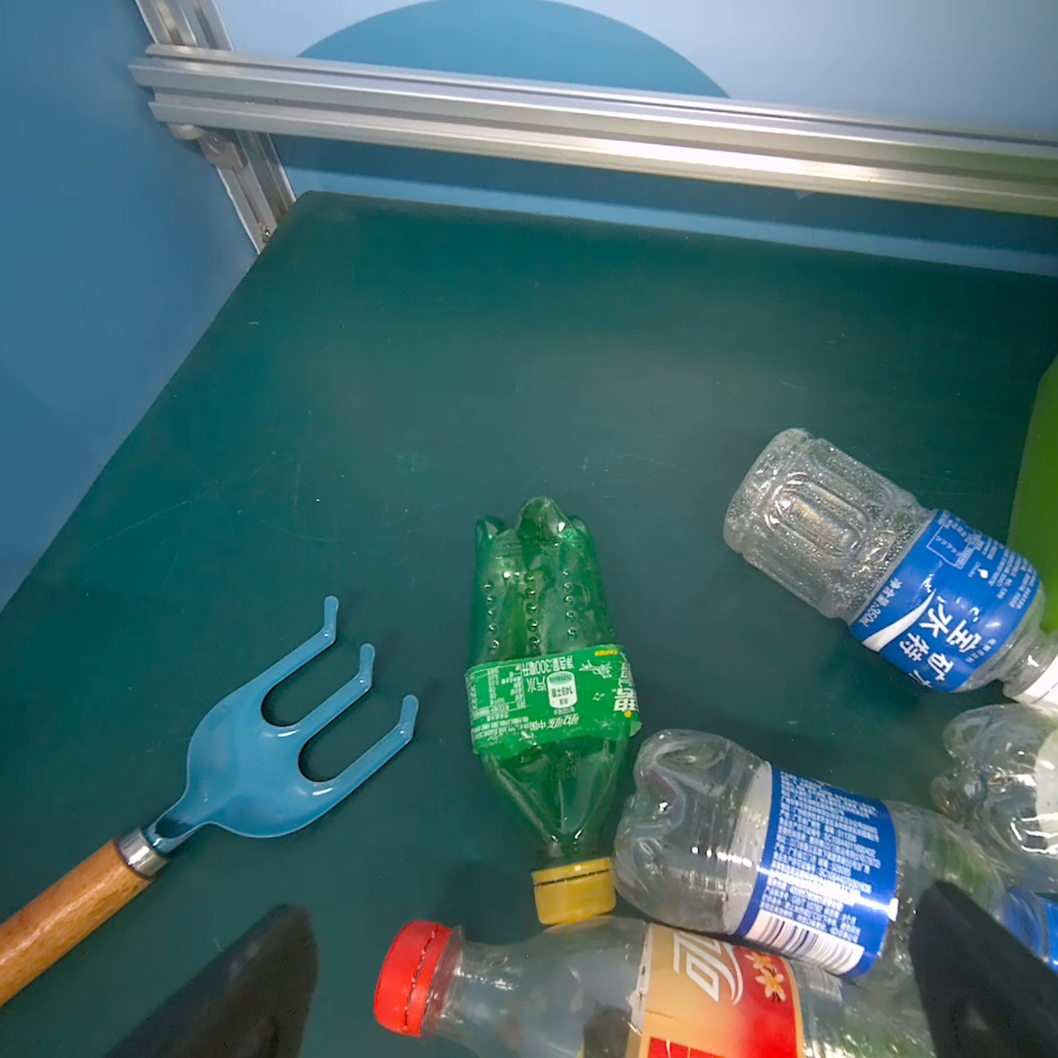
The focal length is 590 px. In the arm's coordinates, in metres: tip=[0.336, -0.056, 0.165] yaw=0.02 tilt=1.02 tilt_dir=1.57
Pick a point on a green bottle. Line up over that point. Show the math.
Green bottle: at (554, 711)
Going straight down, the gripper lands at: (591, 948)
Gap right in the image ≈ -0.015 m
Gap up in the image ≈ 0.074 m
Image right, in the arm's axes = (cos(yaw), sin(yaw)) = (cos(0.02), sin(0.02)) = (1.000, 0.020)
Image up, in the arm's axes = (-sin(yaw), cos(yaw)) = (-0.020, 1.000)
Move = gap right × image right + gap up × image up = -0.015 × (1.000, 0.020) + 0.074 × (-0.020, 1.000) = (-0.016, 0.074) m
Goal = tip + move = (0.336, -0.056) + (-0.016, 0.074) = (0.320, 0.018) m
Distance to move = √((-0.016)² + 0.074²) = 0.076 m
Already lined up (within 0.02 m)? 0.076 ≥ 0.02, so no
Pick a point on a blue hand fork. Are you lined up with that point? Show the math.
Blue hand fork: at (254, 795)
Going straight down, the gripper lands at: (591, 948)
Gap right in the image ≈ -0.138 m
Gap up in the image ≈ 0.053 m
Image right, in the arm's axes = (cos(yaw), sin(yaw)) = (cos(0.02), sin(0.02)) = (1.000, 0.020)
Image up, in the arm's axes = (-sin(yaw), cos(yaw)) = (-0.020, 1.000)
Move = gap right × image right + gap up × image up = -0.138 × (1.000, 0.020) + 0.053 × (-0.020, 1.000) = (-0.139, 0.050) m
Goal = tip + move = (0.336, -0.056) + (-0.139, 0.050) = (0.197, -0.006) m
Distance to move = √((-0.139)² + 0.050²) = 0.148 m
Lined up (within 0.02 m)? 0.148 ≥ 0.02, so no
